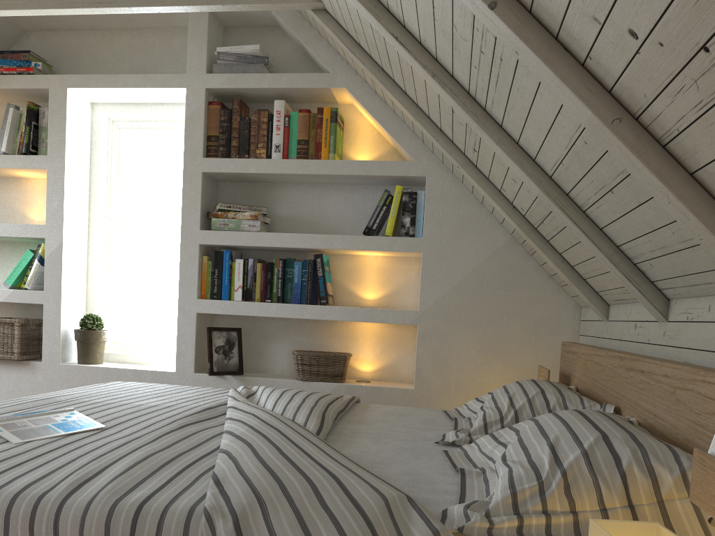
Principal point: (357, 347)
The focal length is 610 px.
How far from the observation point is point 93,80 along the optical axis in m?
2.91

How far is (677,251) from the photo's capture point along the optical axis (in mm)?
1266

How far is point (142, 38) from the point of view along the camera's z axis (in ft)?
10.1

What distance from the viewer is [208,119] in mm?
2869

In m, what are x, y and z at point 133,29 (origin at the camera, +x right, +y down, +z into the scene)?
(-1.12, -1.59, 3.07)

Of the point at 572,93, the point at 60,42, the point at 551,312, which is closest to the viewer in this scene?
the point at 572,93

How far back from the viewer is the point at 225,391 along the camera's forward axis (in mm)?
2294

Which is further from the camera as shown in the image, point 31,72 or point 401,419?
point 31,72

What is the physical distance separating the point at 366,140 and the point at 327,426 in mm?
1776

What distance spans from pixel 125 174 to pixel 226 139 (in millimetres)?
777

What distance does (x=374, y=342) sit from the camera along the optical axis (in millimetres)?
2966

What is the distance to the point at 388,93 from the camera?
88.3 inches

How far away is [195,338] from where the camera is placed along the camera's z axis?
289 cm

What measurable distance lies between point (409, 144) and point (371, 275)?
2.04 ft

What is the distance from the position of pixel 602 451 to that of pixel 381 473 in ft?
1.47

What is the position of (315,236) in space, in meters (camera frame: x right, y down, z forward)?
(-0.19, -0.51, 2.78)

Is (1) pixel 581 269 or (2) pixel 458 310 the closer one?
(1) pixel 581 269

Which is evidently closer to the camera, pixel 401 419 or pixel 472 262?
pixel 401 419

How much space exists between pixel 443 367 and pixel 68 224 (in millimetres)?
1946

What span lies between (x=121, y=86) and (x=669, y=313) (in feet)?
8.50

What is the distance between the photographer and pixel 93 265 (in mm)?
3171

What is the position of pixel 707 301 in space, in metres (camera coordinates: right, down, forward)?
(0.75, -0.10, 1.31)

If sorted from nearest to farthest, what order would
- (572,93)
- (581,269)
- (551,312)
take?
1. (572,93)
2. (581,269)
3. (551,312)
